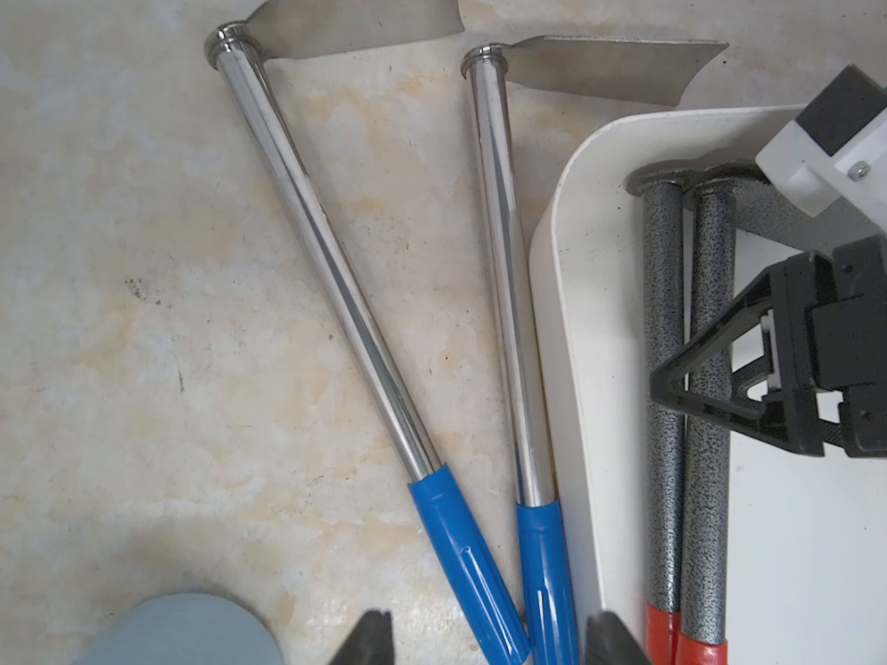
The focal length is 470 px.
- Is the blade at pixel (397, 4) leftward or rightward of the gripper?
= left
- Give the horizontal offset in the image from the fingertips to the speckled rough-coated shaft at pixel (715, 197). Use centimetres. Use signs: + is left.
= -13.3
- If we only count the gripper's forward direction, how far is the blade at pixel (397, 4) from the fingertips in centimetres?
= 23.9
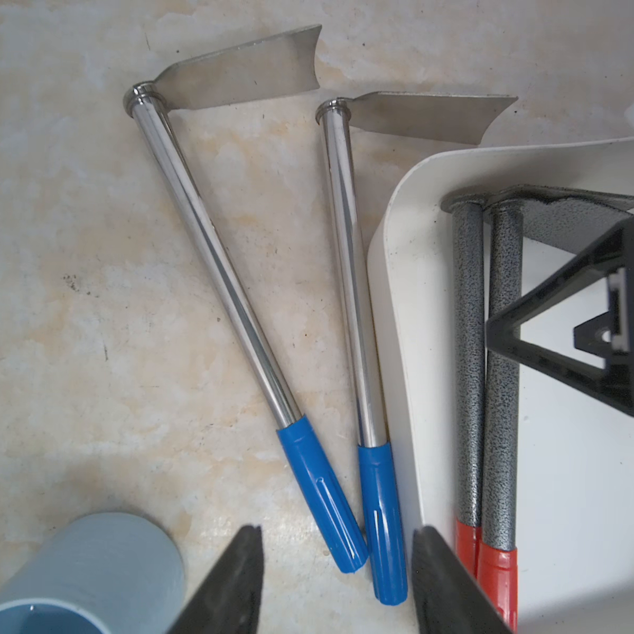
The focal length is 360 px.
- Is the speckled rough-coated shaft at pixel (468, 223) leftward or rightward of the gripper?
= right
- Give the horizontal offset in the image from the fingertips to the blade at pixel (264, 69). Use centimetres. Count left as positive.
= 4.1
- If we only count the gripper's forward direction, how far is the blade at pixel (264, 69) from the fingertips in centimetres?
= 23.8
